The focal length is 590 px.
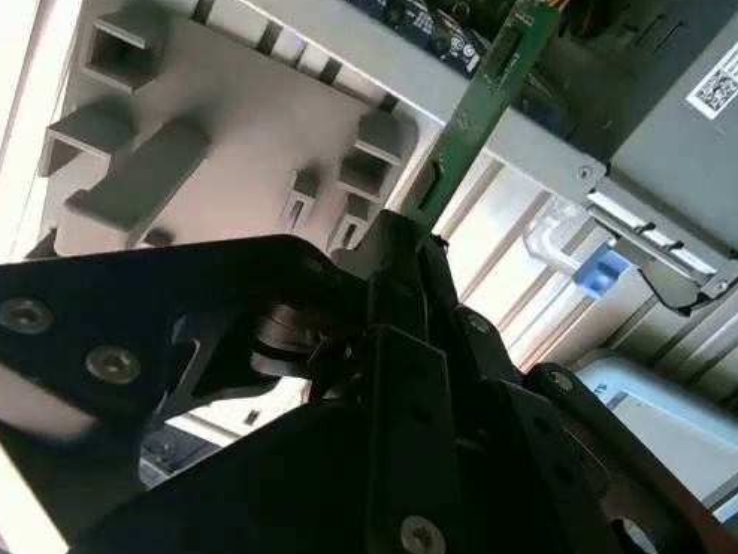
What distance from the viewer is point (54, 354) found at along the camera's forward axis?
0.236 ft

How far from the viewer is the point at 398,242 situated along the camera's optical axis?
145 millimetres

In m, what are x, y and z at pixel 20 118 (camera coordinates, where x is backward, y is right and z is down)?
(-0.372, -0.221, -0.101)

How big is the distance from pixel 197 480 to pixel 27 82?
1.234 feet

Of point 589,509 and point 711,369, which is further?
point 711,369

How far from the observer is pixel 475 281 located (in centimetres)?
42.3

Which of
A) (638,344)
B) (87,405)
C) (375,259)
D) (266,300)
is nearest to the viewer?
(87,405)

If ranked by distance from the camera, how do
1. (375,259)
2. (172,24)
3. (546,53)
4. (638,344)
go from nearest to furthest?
(375,259) → (546,53) → (172,24) → (638,344)

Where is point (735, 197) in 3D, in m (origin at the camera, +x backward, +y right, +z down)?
(-0.209, 0.130, -0.028)

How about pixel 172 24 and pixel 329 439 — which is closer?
pixel 329 439

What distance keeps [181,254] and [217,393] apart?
2.6 cm

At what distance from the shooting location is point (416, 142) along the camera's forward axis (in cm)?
37.1

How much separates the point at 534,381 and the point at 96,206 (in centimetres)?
20.1

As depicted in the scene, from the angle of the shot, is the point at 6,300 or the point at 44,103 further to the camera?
the point at 44,103

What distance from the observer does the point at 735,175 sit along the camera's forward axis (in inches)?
8.07

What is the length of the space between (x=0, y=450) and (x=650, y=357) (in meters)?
0.464

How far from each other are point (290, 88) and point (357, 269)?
0.809ft

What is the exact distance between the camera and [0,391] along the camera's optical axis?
2.72 inches

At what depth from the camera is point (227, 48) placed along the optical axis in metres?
0.340

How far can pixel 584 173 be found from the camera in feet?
0.664

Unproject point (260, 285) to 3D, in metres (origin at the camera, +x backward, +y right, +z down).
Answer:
(-0.103, -0.019, 0.002)

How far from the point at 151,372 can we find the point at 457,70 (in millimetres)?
147

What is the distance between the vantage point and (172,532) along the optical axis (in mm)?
61
